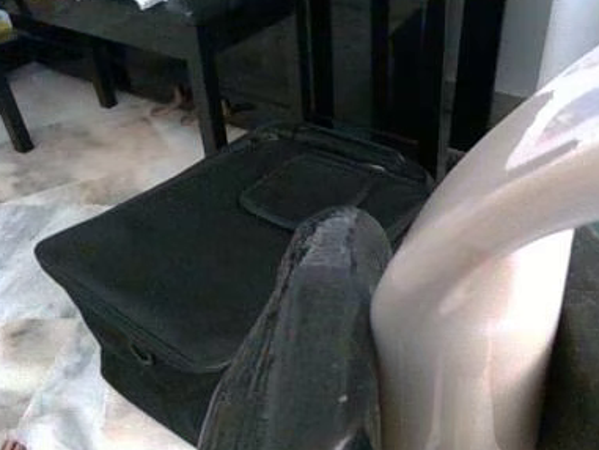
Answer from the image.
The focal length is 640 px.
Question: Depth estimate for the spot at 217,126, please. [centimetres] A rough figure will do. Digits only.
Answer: 108

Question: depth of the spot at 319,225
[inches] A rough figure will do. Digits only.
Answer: 4

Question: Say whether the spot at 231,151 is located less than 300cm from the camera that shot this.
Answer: Yes.

